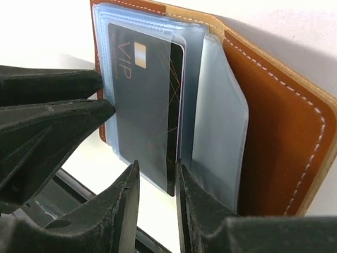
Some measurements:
Please determine how far apart the surface at [35, 109] and the black card near [142, 97] are. Report lengths in mm.

The black card near [142, 97] lies at a distance from the surface at [35, 109] of about 54 mm.

Is the camera closer to the card holder near [272, 126] than to the black card near [142, 97]? Answer yes or no.

yes

Which one is more in the foreground, the surface at [243, 113] or the surface at [158, 99]?

Of the surface at [243, 113] and the surface at [158, 99], the one in front from the camera's view is the surface at [243, 113].

What depth does the camera see the surface at [259, 106] at (mm)?

Looking through the camera, the surface at [259, 106] is about 107 mm away.

Is the surface at [35, 109] set back farther from the camera than the surface at [127, 232]? Answer yes or no.

yes

Please report the distance between the lens and the surface at [298, 20]. Report lengths in mm.

The range from the camera to the surface at [298, 20] is 102 mm.

How long would a straight line from the card holder near [272, 126] to the surface at [158, 99] be (mm)?

The Euclidean distance from the card holder near [272, 126] to the surface at [158, 99] measures 55 mm.

Please determine how far apart the surface at [259, 106] and the surface at [127, 232] are. Report lengths in mm.

Taking depth into account, the surface at [259, 106] and the surface at [127, 232] are 69 mm apart.

